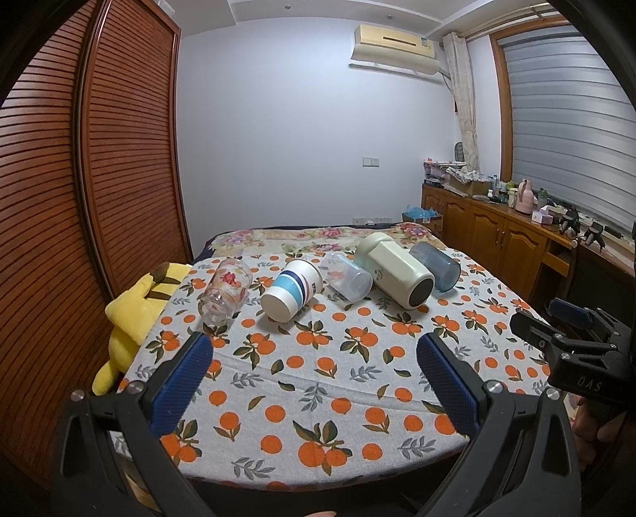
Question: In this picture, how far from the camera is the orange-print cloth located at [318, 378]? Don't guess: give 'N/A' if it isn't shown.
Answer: Roughly 25.5 cm.

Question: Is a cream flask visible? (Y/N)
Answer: Y.

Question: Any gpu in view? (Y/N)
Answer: N.

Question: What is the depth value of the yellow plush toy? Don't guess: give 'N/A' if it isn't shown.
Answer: Close to 44.2 cm.

